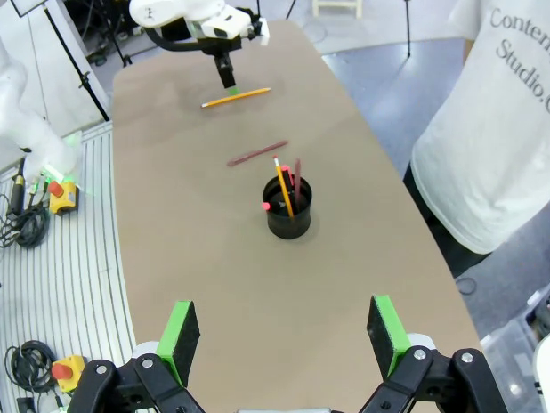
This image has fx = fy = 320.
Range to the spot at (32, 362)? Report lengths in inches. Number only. 23.6
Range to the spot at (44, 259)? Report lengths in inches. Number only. 30.3
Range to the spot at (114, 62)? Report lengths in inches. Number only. 94.6
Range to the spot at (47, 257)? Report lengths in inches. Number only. 30.3
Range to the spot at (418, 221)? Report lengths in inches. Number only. 23.5
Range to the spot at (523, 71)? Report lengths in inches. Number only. 14.5
